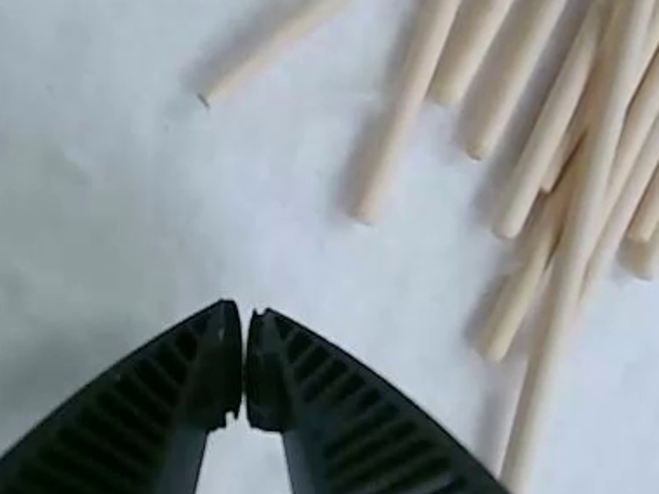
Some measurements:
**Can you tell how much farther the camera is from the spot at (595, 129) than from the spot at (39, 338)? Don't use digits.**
three centimetres

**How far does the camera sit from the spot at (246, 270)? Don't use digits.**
fifteen centimetres

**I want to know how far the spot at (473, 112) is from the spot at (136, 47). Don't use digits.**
seven centimetres

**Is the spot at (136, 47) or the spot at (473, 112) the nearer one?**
the spot at (136, 47)

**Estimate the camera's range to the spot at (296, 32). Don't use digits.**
fifteen centimetres

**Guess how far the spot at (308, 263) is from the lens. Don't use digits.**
fifteen centimetres

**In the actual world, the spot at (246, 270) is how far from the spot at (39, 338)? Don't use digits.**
four centimetres

